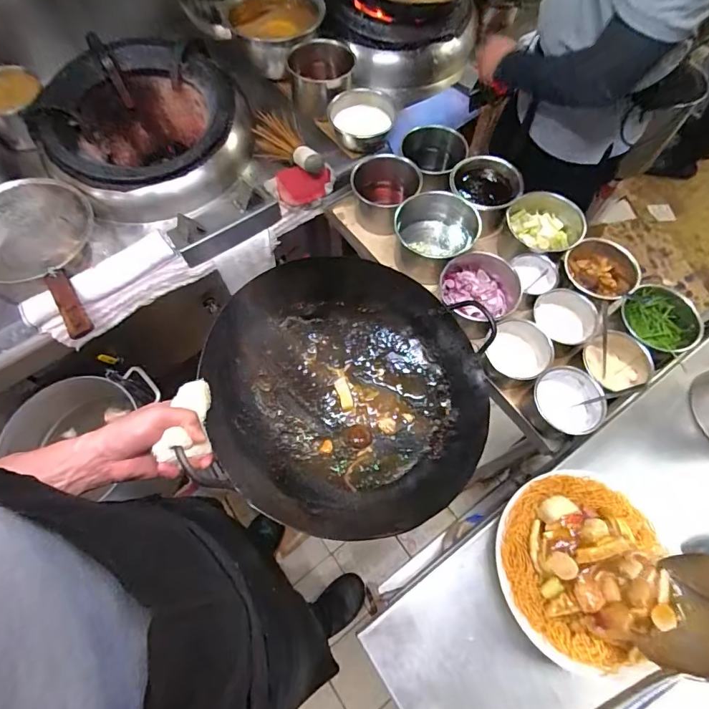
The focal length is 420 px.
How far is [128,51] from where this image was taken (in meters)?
1.043

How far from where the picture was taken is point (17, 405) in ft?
2.922

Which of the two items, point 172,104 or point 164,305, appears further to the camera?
point 172,104

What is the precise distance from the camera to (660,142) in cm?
137.4

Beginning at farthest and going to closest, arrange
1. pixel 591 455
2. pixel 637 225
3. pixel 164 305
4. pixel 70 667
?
pixel 637 225, pixel 164 305, pixel 591 455, pixel 70 667

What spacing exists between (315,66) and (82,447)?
1027 millimetres

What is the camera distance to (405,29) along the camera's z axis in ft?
3.668

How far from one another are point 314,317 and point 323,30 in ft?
2.965

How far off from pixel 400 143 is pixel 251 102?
0.444m

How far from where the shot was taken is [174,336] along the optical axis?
1.057m

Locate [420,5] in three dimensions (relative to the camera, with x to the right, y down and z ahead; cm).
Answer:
(17.6, -94.2, 110.2)

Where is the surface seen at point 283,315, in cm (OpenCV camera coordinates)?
(-12.2, -6.6, 69.8)

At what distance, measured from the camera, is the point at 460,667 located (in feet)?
1.886

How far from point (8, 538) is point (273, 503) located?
32.9 cm

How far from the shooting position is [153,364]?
1.067 m

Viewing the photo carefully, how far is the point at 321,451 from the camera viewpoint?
66.0 centimetres

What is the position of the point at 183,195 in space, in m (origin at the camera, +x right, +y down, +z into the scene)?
(-0.427, -0.395, 1.008)

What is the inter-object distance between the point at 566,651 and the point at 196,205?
1.113 metres

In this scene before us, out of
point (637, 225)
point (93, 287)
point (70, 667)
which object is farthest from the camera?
point (637, 225)

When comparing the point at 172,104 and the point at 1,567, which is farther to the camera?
the point at 172,104

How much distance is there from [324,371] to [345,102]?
2.355 feet

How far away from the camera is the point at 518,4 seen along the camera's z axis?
4.126 ft
